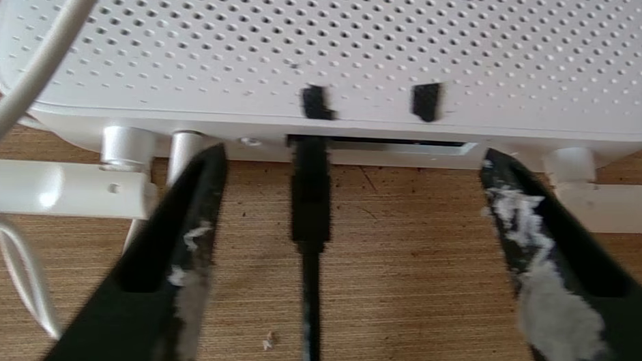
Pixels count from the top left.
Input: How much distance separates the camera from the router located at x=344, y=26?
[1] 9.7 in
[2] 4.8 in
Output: [2] 4.8 in
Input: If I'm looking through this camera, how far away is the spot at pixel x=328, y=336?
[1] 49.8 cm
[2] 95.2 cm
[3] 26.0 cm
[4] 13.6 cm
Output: [4] 13.6 cm
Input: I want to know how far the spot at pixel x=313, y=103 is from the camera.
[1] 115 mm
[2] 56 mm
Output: [1] 115 mm
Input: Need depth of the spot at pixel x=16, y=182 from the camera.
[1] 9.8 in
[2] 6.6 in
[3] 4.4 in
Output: [3] 4.4 in
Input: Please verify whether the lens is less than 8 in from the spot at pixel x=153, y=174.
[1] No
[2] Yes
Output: [2] Yes
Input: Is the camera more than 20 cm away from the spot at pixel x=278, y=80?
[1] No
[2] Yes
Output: [1] No
